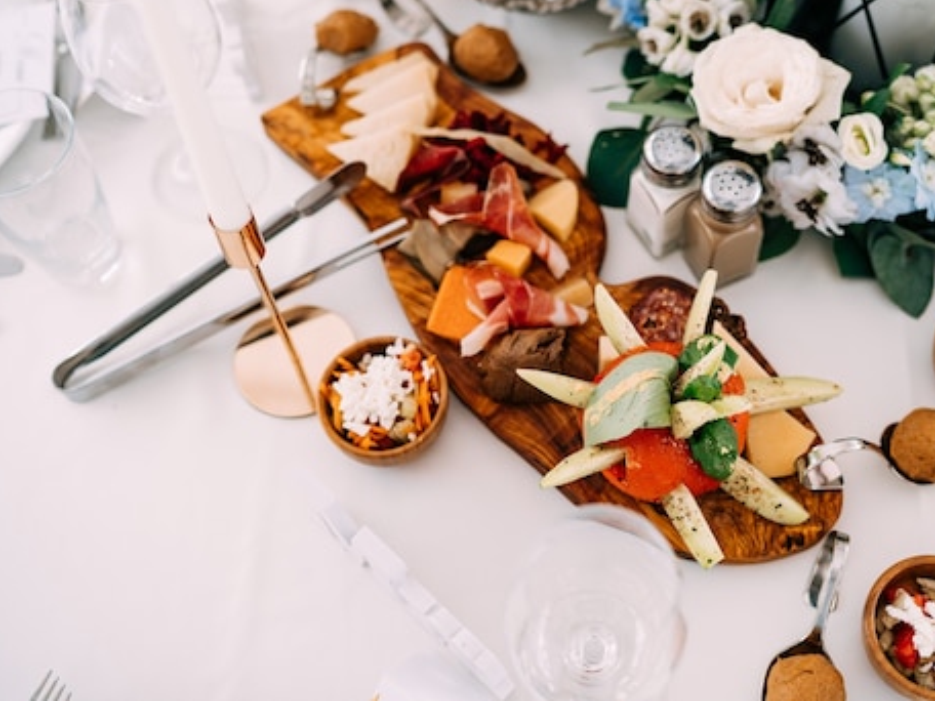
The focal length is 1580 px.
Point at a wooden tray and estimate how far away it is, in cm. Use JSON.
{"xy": [587, 257], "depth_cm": 99.8}
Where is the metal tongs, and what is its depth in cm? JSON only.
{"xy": [314, 199], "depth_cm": 98.7}
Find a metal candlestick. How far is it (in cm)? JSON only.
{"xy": [281, 326], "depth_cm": 90.2}
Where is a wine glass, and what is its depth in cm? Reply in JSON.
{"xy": [122, 31], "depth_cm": 91.4}
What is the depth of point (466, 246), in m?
0.976
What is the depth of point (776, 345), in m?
0.982
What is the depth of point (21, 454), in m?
0.949
